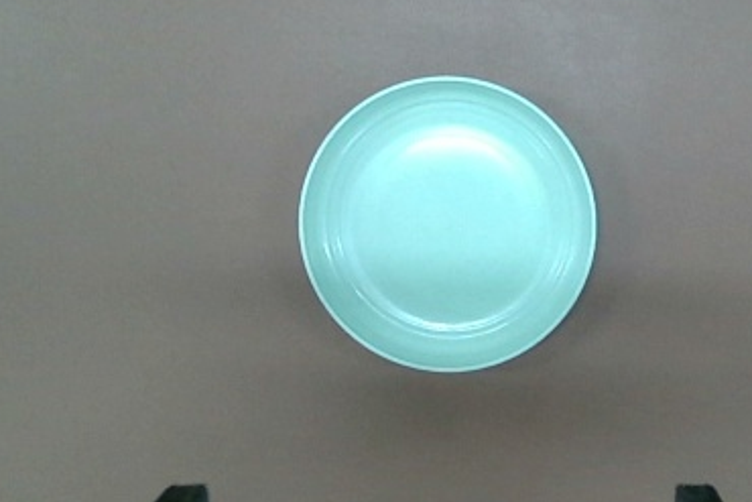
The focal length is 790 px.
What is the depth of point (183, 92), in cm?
54.2
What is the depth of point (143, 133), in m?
0.545
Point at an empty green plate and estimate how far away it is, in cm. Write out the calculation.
Pixel: (446, 220)
Edge pixels: (342, 118), (553, 330)
Size in the image = sqrt((553 - 342)^2 + (330 - 118)^2) = 299 px
True size: about 19.8 cm
Depth = focal length * true size / size in the image = 790 * 19.8 / 299 = 52.3 cm
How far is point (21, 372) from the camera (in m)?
0.562
